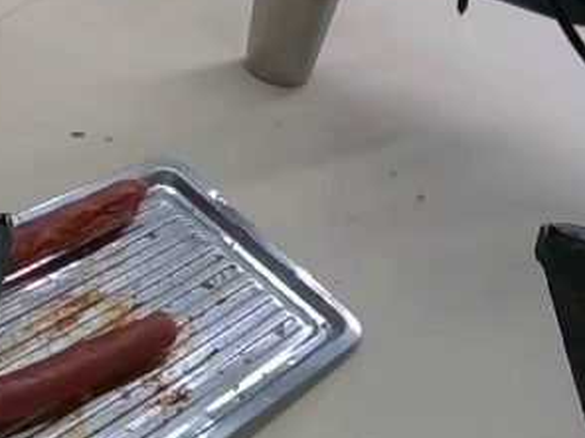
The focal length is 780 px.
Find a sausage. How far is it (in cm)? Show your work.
Position in the image: (93, 364)
Edges: (65, 352), (84, 398)
Size in the image = √((84 − 65)² + (398 − 352)²) = 50 px
Real size ≈ 1.9 cm
Depth = focal length × real size ÷ size in the image = 780 × 1.9 ÷ 50 = 29.6 cm
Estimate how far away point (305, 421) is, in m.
0.30
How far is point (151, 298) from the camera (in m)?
0.34
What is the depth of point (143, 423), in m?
0.28
